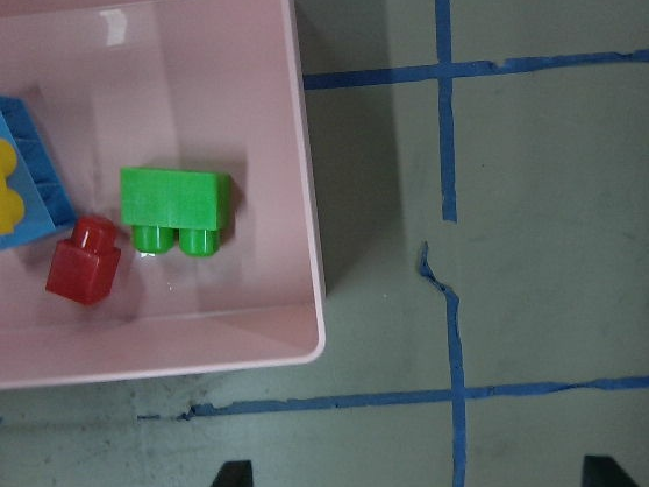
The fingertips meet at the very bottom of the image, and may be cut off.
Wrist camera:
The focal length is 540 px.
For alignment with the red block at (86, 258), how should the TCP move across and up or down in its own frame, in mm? 209 millimeters to the left and 46 millimeters up
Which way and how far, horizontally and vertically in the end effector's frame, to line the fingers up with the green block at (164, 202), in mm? 151 millimeters to the left and 83 millimeters up
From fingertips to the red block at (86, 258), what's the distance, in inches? 11.9 inches
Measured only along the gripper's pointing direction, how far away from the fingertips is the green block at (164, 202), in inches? 8.1 inches
